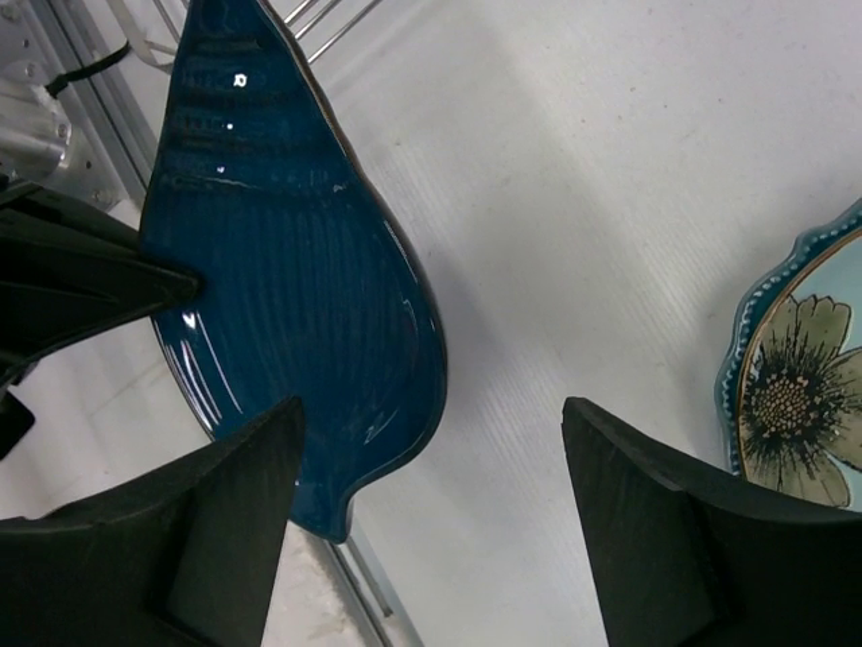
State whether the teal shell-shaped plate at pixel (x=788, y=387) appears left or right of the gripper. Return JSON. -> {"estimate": "right"}
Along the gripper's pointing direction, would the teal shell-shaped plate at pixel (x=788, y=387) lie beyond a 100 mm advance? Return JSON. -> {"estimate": false}
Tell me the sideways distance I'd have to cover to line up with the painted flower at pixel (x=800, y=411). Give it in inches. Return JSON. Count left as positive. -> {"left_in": -7}
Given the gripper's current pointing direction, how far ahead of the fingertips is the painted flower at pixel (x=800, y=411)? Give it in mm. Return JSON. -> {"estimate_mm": 47}
